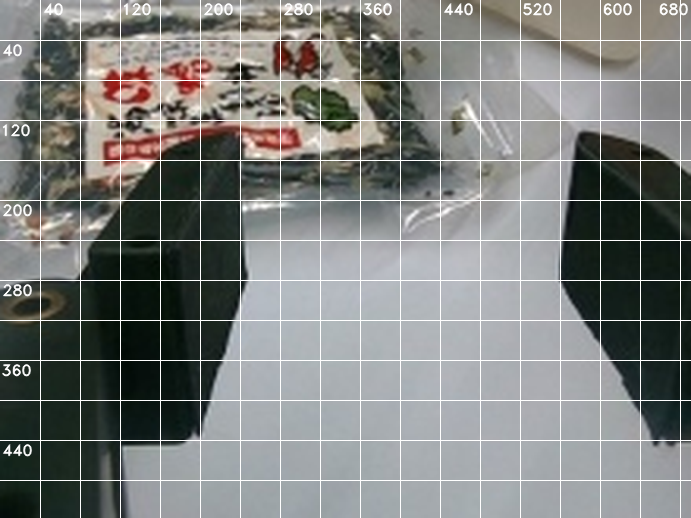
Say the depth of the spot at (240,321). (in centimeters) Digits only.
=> 24.0
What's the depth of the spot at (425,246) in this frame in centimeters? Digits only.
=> 27.0
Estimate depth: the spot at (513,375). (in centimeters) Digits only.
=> 23.5
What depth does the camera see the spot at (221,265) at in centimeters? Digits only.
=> 9.6
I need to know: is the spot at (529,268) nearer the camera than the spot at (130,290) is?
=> No
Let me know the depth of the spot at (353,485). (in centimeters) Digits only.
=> 20.5
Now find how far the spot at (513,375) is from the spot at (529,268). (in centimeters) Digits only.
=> 5.1
